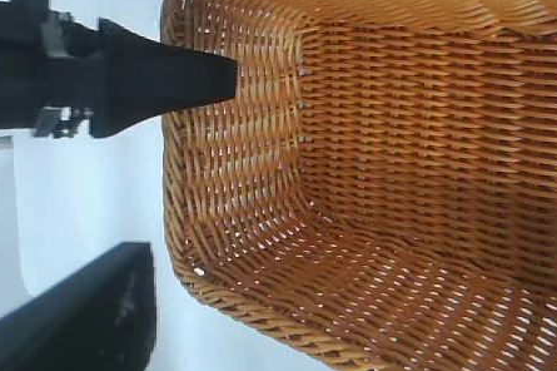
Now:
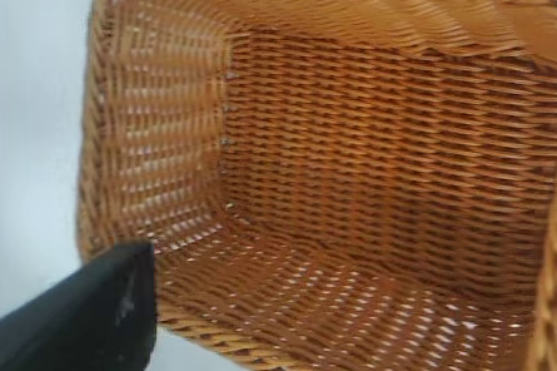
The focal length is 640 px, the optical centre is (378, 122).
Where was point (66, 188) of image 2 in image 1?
[160, 193]
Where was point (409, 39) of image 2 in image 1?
[482, 20]
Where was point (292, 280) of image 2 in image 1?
[378, 278]
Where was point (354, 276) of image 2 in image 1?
[443, 274]
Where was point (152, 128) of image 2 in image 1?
[230, 128]
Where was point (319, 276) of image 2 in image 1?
[406, 274]
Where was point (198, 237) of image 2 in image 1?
[283, 236]
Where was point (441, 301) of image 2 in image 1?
[539, 300]
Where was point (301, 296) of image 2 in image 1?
[388, 295]
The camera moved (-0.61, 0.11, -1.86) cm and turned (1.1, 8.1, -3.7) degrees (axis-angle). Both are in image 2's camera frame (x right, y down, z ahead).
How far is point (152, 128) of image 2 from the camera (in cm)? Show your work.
In image 1: (230, 128)
Lens distortion: small
With the camera's turn undone = (230, 128) rotated by (-1.1, -8.1, 3.7) degrees = (130, 128)
Shift in x = 130 - 152 = -22 px
Pixels from centre = 130 - 378 = -248 px
Depth = (focal length * move right - pixels from centre * move ahead) / shift = (640 * (-0.61) - (-248) * (-1.86)) / (-22) = (-390.4 - 461.28) / (-22) = -851.68 / (-22) = 38.7 cm
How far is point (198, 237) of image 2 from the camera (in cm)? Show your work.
In image 1: (283, 236)
Lens distortion: small
With the camera's turn undone = (283, 236) rotated by (-1.1, -8.1, 3.7) degrees = (179, 243)
Shift in x = 179 - 198 = -19 px
Pixels from centre = 179 - 378 = -199 px
Depth = (focal length * move right - pixels from centre * move ahead) / shift = (640 * (-0.61) - (-199) * (-1.86)) / (-19) = (-390.4 - 370.14) / (-19) = -760.54 / (-19) = 40.0 cm
